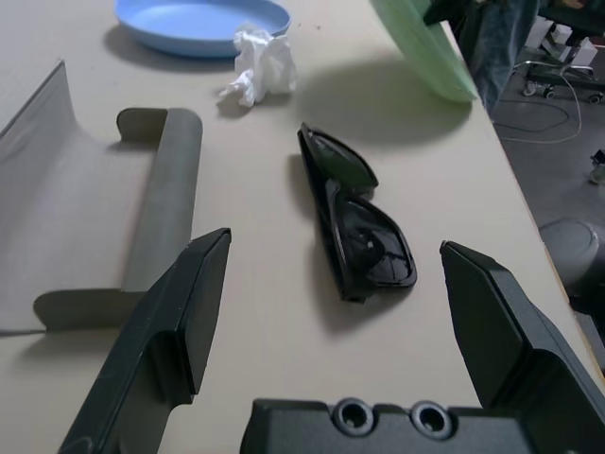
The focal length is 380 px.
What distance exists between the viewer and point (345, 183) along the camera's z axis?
0.749 feet

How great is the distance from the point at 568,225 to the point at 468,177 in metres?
0.273

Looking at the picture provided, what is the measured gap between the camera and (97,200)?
22.0cm

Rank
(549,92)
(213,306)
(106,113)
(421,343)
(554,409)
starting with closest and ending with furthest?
1. (554,409)
2. (213,306)
3. (421,343)
4. (106,113)
5. (549,92)

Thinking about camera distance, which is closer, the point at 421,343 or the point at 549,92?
the point at 421,343

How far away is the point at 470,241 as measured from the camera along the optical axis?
0.231 meters

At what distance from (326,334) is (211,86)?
0.891ft

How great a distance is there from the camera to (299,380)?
159mm

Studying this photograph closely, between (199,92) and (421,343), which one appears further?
(199,92)

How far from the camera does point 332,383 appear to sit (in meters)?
0.159

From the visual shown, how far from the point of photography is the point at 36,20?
423 mm

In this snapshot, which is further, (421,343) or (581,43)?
(581,43)

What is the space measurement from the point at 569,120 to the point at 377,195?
7.885 ft

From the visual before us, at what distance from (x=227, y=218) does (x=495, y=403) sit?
0.564 feet

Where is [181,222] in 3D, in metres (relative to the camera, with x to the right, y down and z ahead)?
(-0.061, -0.004, 0.189)

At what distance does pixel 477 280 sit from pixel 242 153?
0.690 ft

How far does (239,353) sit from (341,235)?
3.00 inches

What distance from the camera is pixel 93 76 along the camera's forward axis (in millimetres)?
341

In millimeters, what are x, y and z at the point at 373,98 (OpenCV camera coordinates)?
(70, -128, 362)

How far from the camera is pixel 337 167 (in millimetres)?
239

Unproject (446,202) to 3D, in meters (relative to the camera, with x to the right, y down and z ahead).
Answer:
(0.100, -0.019, 0.257)

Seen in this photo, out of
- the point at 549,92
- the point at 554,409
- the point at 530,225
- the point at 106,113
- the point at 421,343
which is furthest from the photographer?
the point at 549,92

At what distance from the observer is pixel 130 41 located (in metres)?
0.410
